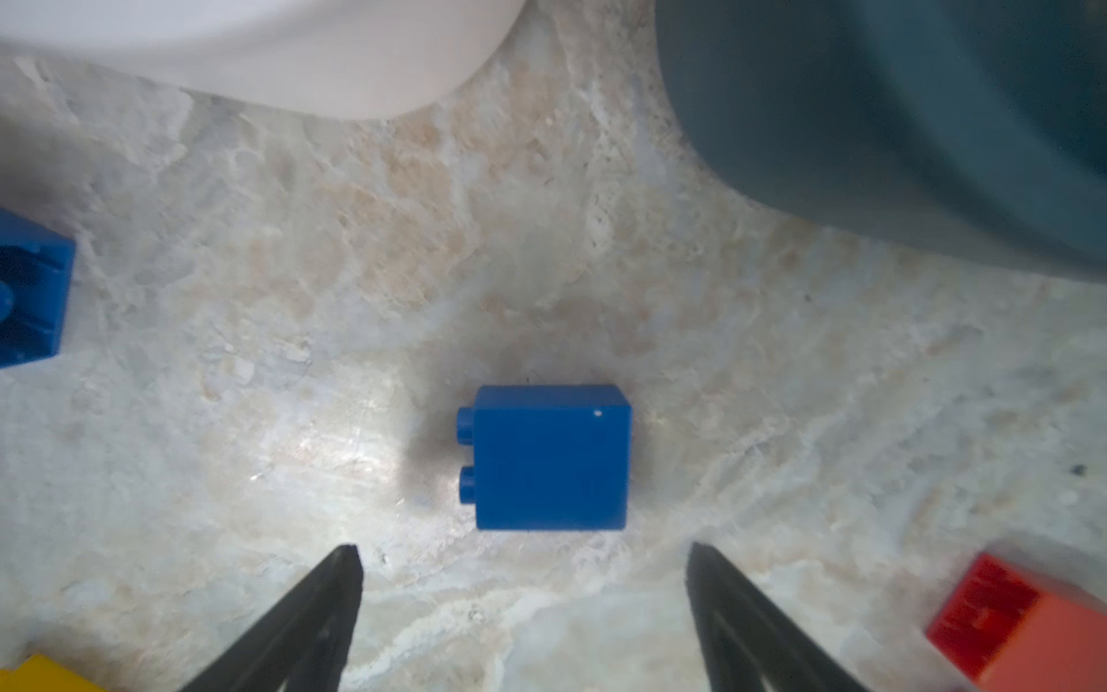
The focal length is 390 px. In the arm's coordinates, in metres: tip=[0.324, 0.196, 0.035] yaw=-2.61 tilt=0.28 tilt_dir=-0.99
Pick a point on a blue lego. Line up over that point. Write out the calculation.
Blue lego: at (548, 477)
Where the gripper would land: (521, 512)
Error right in the image ≈ 0.007 m
Error up in the image ≈ 0.019 m
Image right, in the arm's axes = (cos(yaw), sin(yaw)) = (cos(-2.61), sin(-2.61)) = (-0.862, -0.507)
Image up, in the arm's axes = (-sin(yaw), cos(yaw)) = (0.507, -0.862)
Move = error right · image right + error up · image up = 0.007 · (-0.862, -0.507) + 0.019 · (0.507, -0.862) = (0.004, -0.020) m
New position = tip + move = (0.324, 0.196) + (0.004, -0.020) = (0.328, 0.176) m
Distance to move = √(0.004² + (-0.020)²) = 0.02040 m
Lined up before the move (within 0.02 m)? 0.02040 ≥ 0.02, so no
